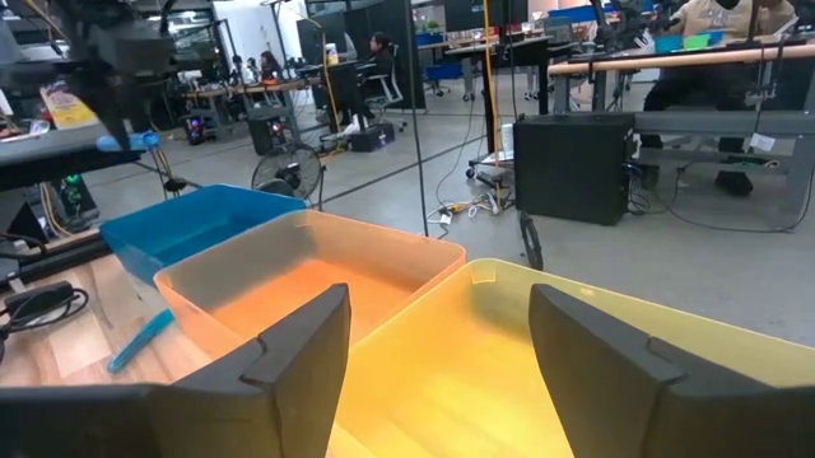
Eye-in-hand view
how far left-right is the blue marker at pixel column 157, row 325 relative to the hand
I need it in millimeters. 270 mm to the left
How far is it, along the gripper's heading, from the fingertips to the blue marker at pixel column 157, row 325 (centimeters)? 27.3 cm
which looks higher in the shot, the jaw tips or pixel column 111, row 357 the jaw tips
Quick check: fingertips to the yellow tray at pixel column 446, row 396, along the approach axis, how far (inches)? 5.5 in
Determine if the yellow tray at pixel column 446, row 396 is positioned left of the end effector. nope
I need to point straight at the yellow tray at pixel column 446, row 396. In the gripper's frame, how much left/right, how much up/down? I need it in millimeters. 20 mm to the right, then 160 mm down
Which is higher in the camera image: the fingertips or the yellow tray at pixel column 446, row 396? the fingertips
